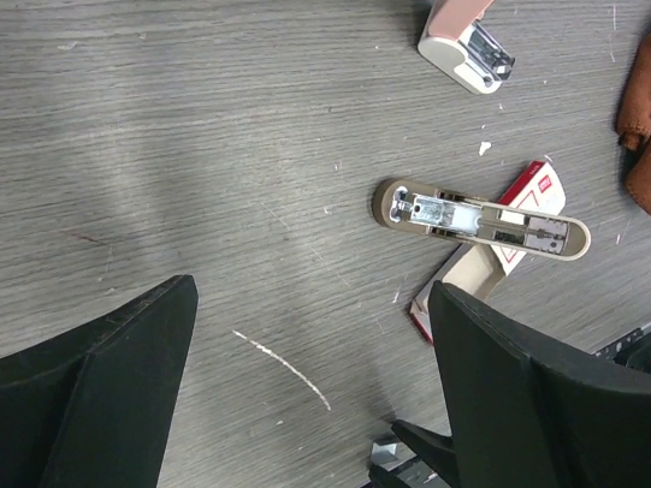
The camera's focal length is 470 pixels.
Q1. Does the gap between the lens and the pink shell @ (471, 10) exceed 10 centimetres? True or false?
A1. True.

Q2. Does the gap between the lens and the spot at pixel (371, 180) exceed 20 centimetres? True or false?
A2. True.

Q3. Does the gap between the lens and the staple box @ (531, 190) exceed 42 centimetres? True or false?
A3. False.

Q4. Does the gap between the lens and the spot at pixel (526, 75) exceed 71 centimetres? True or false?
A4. False.

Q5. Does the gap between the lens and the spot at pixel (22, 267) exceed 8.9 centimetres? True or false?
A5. True.

